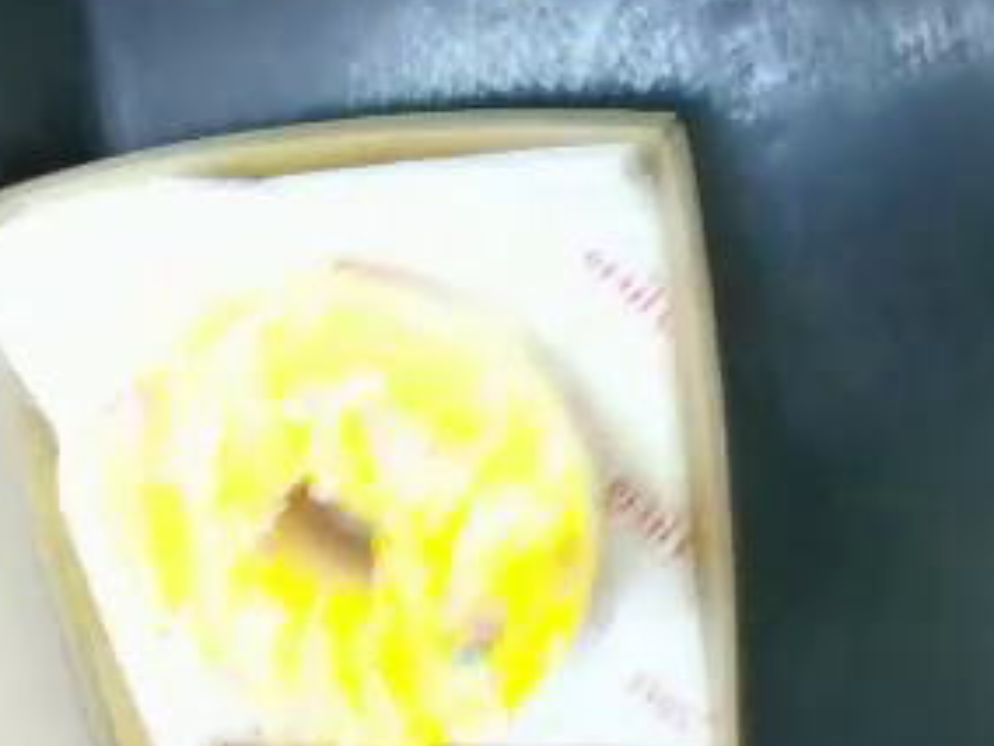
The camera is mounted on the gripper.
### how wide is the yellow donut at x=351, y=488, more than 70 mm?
yes

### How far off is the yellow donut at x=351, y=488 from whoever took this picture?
It's roughly 8.4 in from the lens.

